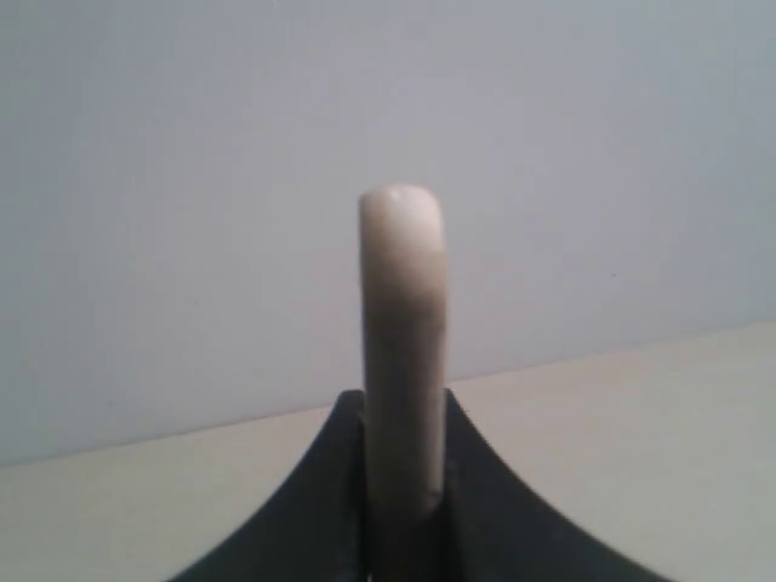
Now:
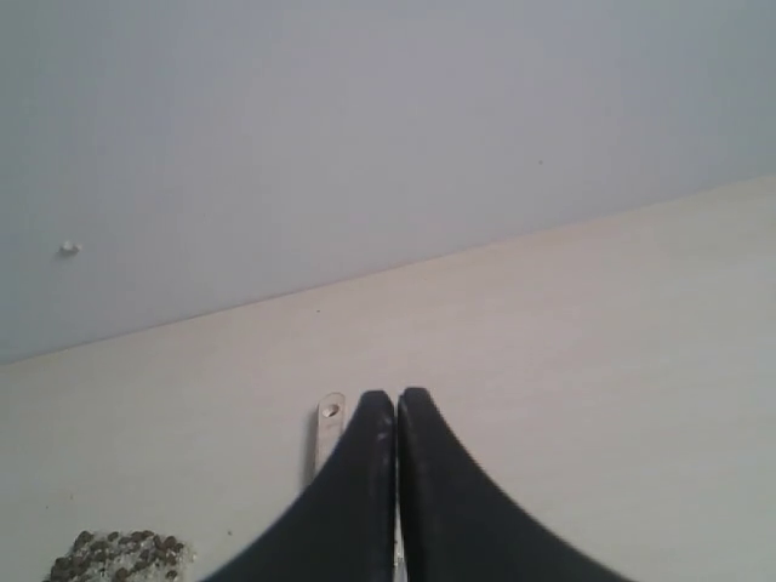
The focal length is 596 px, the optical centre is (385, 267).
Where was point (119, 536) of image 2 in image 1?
out of view
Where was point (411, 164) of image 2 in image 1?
[470, 272]
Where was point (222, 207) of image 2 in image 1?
[221, 310]
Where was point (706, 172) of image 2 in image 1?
[772, 303]
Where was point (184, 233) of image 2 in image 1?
[160, 341]
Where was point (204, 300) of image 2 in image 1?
[169, 428]
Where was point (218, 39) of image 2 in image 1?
[262, 100]
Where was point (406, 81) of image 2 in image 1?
[484, 177]
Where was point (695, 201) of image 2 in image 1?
[763, 334]
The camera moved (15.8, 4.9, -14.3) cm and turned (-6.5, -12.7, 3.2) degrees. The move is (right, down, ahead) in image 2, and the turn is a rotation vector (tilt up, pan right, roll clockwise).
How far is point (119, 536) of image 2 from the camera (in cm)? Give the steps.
Same point in image 1: out of view, so can't triangulate
Depth by eye ≈ 42.9 cm
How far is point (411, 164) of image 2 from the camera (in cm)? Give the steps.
Same point in image 1: (470, 272)
Lens distortion: small
Without the rotation = (470, 272) rotated by (6.5, 12.7, -3.2) degrees = (611, 193)
Disparity in x = 611 − 411 = 200 px
Pixels from centre = 611 − 385 = 226 px
Depth = (focal length × move right − pixels from centre × move ahead) / disparity = (596 × 15.8 − 226 × (-14.3)) / 200 = (9416.8 − (-3231.8)) / 200 = 12648.6 / 200 = 63.2 cm
